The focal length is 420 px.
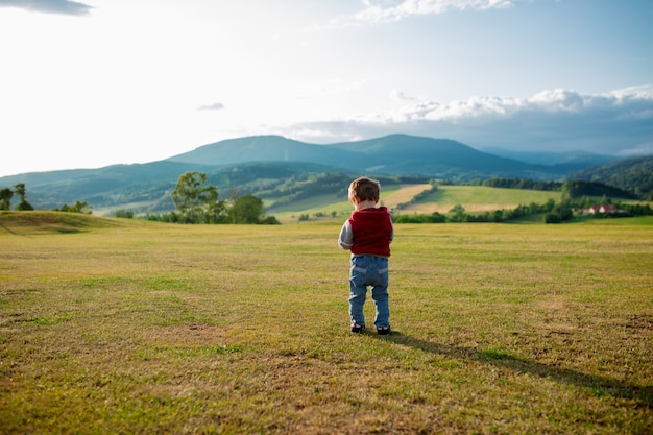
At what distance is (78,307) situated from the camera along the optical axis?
970cm

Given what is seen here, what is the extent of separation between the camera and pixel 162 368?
19.9 ft

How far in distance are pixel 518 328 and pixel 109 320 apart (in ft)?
27.0

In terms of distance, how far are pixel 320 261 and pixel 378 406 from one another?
16803 mm

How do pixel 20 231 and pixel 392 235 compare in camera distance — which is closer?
pixel 392 235

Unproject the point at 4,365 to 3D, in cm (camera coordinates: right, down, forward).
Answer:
(-465, 214, 605)

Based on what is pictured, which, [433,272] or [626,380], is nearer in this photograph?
[626,380]

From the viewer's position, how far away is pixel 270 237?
135 feet

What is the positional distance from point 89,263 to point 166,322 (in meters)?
14.0

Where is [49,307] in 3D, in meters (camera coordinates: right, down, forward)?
(-6.37, 2.06, 9.64)

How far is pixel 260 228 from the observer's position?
5803cm

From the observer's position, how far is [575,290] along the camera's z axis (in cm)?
1241

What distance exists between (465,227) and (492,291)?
147 ft

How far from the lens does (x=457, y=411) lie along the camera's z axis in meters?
4.93

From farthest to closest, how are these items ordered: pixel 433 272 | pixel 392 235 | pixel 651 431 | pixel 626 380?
pixel 433 272
pixel 392 235
pixel 626 380
pixel 651 431

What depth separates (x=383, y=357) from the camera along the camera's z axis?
6.64 meters

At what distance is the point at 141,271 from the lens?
16.5 metres

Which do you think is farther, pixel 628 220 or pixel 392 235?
pixel 628 220

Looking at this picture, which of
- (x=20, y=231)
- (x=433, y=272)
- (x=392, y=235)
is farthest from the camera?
(x=20, y=231)

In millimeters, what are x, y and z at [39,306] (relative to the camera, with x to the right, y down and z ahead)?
(-6678, 2060, 9734)

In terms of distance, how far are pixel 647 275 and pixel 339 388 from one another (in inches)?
606

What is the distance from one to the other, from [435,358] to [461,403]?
148 centimetres

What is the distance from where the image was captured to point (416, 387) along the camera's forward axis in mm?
5512
